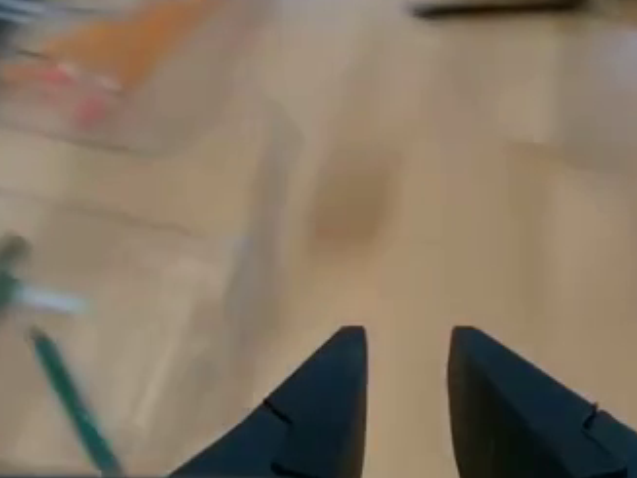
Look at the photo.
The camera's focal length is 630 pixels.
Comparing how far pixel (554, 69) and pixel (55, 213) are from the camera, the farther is pixel (554, 69).
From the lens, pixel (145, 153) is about 0.391 m away.
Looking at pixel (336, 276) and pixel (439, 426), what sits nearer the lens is pixel (439, 426).
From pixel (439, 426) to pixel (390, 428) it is 0.023 m.
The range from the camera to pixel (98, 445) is 0.288 m.
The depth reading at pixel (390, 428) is 0.292 m.
